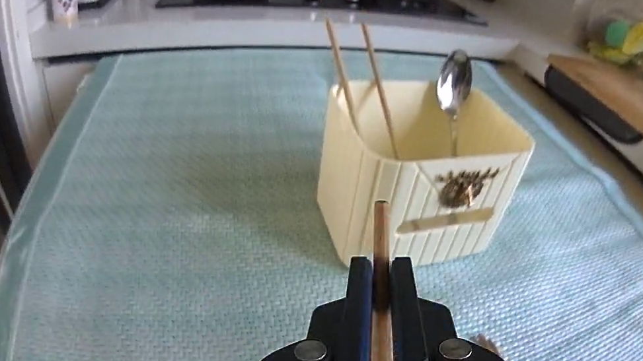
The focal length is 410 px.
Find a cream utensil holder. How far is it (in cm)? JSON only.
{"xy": [447, 203], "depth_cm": 32.5}
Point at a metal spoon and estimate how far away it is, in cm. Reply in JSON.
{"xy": [454, 75], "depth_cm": 39.2}
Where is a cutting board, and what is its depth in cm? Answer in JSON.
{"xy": [612, 87], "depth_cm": 69.5}
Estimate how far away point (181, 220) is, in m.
0.359
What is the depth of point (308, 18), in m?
0.728
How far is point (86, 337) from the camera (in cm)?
23.7
